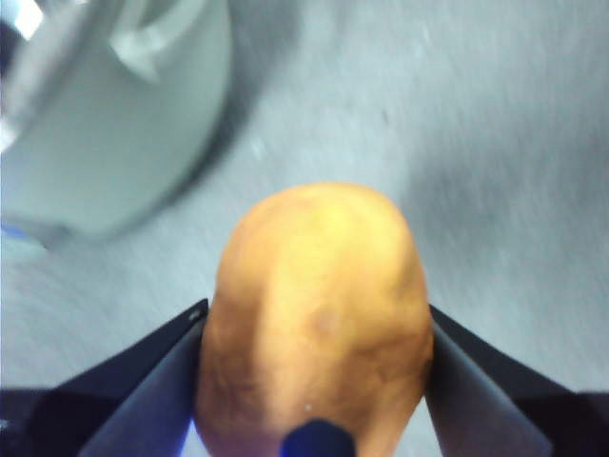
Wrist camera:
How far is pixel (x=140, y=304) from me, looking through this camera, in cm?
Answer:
29.9 centimetres or so.
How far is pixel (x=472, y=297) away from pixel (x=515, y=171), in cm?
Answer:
8.1 centimetres or so.
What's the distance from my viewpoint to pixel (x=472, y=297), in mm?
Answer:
About 258 millimetres from the camera.
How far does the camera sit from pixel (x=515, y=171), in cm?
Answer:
26.2 centimetres, roughly.
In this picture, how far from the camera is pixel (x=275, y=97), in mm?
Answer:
Estimated at 298 millimetres.
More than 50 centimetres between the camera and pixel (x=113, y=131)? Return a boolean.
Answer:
False
